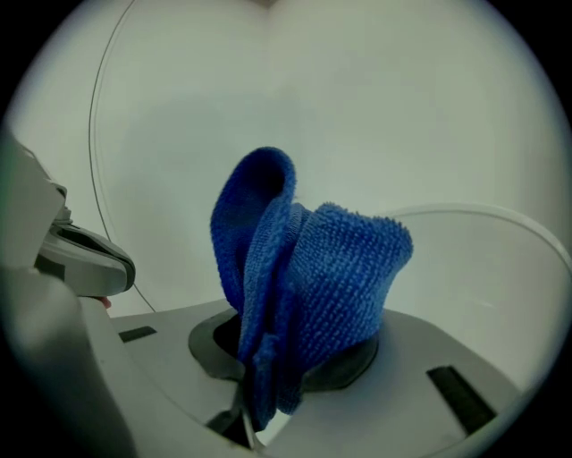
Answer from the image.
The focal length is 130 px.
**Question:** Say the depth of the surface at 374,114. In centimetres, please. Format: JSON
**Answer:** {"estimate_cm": 26.8}

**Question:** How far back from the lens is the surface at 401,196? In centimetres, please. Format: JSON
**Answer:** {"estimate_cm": 27.4}

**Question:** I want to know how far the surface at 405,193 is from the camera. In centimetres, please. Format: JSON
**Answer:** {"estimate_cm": 26.6}

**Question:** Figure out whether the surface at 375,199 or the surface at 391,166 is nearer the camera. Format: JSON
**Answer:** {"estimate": "surface at 391,166"}

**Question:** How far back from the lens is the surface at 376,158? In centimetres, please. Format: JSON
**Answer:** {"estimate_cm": 30.2}

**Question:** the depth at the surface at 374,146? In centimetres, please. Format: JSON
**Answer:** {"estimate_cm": 29.5}

